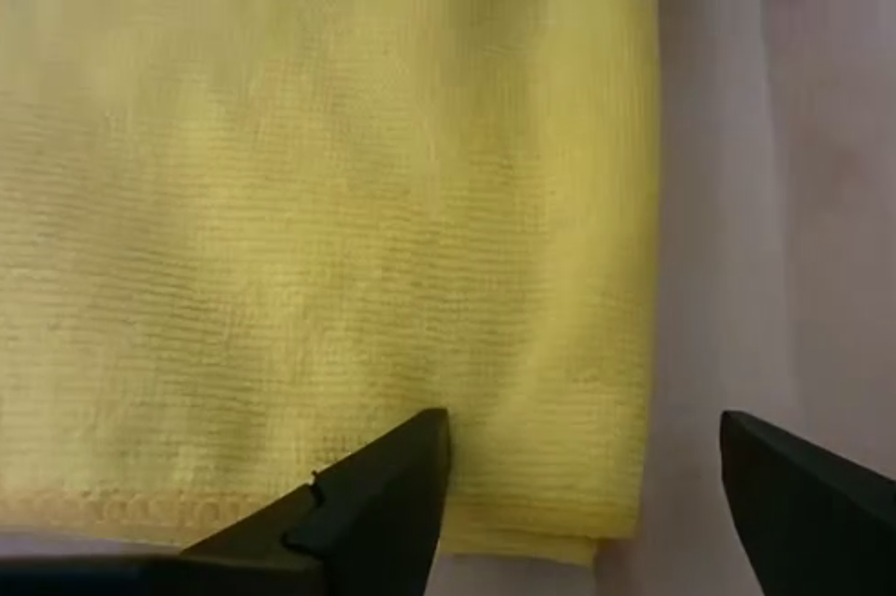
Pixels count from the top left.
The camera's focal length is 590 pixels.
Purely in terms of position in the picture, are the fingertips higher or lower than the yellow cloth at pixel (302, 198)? lower
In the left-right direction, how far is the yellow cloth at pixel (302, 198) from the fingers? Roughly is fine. 5 centimetres left
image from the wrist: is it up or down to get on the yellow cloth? up
